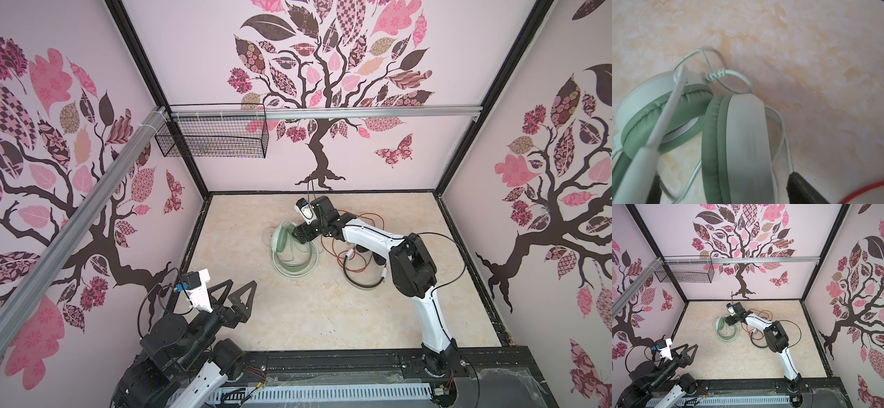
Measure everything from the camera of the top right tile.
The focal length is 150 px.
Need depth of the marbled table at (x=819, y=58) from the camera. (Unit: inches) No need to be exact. 9 in
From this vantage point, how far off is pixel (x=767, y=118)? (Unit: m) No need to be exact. 0.21 m
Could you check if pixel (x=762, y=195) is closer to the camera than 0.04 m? no
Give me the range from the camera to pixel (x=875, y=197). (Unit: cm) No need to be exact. 18 cm
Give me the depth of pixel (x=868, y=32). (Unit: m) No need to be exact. 0.24 m
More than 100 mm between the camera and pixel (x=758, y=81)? yes
